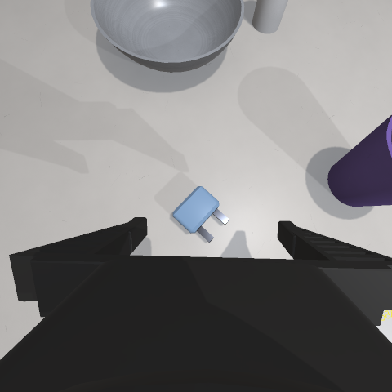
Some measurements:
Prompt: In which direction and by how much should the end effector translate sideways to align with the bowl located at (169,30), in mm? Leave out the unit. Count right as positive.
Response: -54

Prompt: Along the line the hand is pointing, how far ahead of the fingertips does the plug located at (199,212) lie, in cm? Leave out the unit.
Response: 4.5

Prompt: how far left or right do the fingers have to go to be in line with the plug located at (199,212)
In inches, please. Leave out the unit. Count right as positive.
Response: -0.5

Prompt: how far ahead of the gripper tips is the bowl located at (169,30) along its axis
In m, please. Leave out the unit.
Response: 0.152

